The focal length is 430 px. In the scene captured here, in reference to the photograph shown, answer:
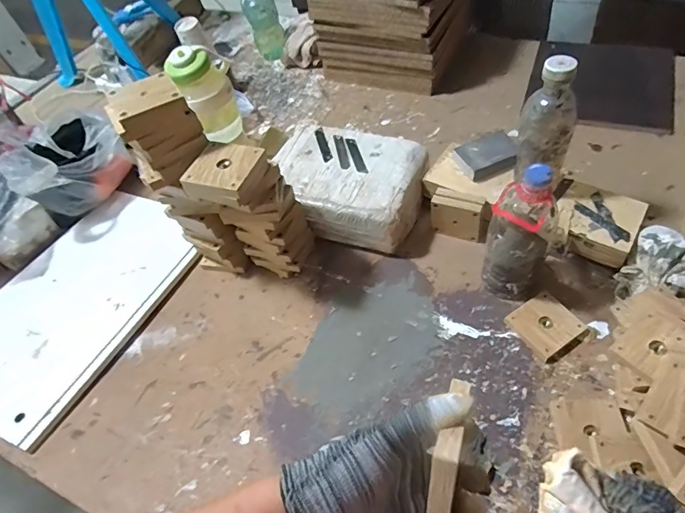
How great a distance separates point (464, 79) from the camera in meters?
1.015

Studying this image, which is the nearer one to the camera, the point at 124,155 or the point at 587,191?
the point at 587,191

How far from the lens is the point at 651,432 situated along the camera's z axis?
1.511 feet

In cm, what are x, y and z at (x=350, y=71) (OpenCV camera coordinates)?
(2.2, -44.8, 105.1)

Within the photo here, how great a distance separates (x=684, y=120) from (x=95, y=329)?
3.752 feet

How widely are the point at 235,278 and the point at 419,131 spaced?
1.648ft

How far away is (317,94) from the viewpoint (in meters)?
1.090

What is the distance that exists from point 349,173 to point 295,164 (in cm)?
10.7

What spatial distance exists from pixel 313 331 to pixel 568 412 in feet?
1.231

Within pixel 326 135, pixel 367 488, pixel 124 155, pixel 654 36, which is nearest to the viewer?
pixel 367 488

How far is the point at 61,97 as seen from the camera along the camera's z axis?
1.236 metres

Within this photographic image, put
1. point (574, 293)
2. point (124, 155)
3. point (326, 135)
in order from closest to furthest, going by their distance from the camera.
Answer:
point (574, 293)
point (326, 135)
point (124, 155)

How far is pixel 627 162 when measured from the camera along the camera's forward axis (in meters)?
0.796

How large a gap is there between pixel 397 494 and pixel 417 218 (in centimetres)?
55.3

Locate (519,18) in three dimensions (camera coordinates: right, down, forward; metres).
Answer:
(0.491, -0.656, 1.167)

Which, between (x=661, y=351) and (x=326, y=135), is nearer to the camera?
(x=661, y=351)

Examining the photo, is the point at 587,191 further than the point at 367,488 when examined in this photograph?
Yes

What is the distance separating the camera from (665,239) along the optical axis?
0.600 meters

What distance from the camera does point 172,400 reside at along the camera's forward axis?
0.641 meters

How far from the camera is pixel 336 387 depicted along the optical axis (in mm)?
619

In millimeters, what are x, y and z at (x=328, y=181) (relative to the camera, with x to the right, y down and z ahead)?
(-22, -129, 751)

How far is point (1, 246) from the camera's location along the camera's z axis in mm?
787

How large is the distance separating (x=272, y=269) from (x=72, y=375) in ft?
1.085
